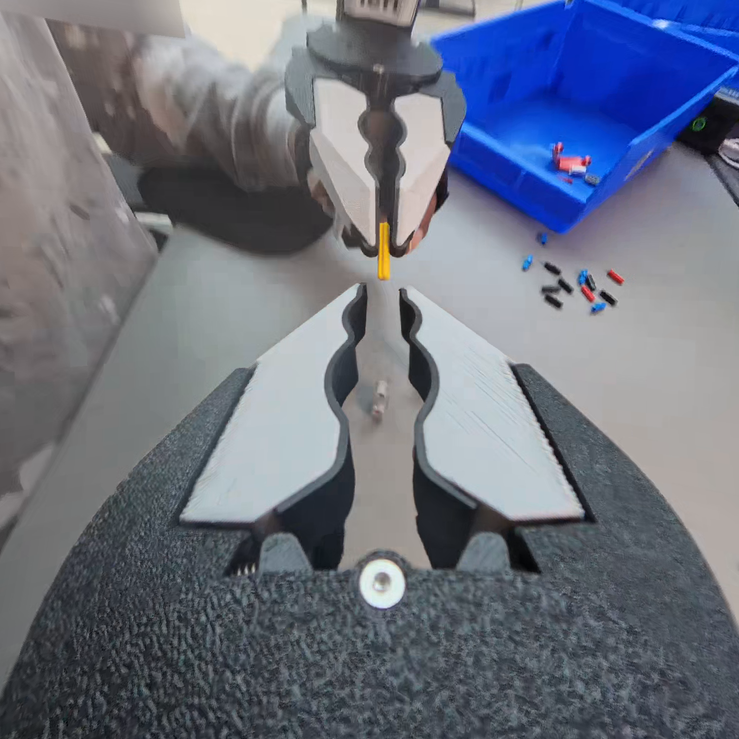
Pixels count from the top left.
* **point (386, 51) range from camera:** 19 centimeters.
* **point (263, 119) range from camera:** 29 centimeters.
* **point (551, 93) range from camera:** 51 centimeters.
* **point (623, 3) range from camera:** 53 centimeters.
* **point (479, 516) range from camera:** 7 centimeters.
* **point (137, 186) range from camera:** 35 centimeters.
